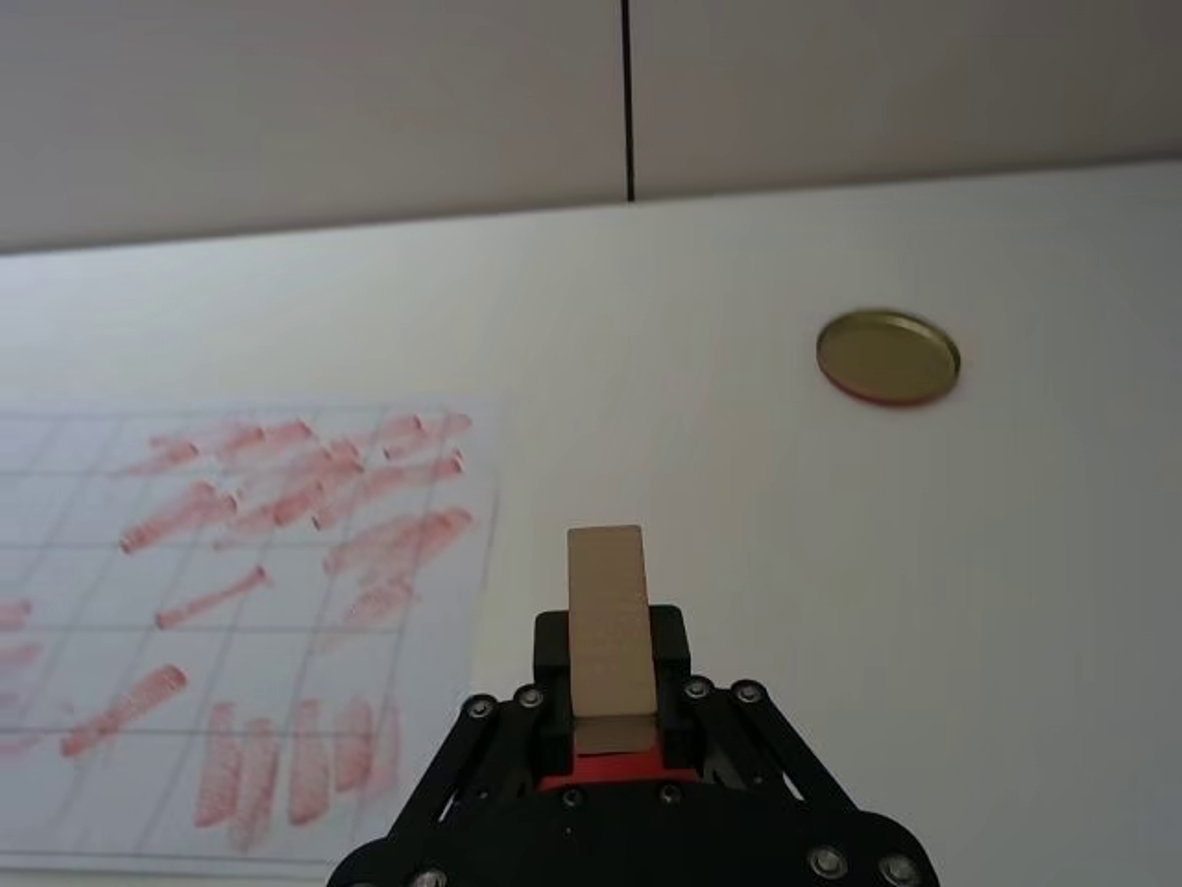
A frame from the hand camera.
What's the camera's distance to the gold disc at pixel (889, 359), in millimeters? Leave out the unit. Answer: 352
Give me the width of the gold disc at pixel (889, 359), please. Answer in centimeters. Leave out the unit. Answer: 6.6
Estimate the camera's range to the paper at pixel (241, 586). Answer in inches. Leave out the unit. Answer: 11.4
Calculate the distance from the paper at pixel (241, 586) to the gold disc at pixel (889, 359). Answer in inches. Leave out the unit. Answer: 12.1
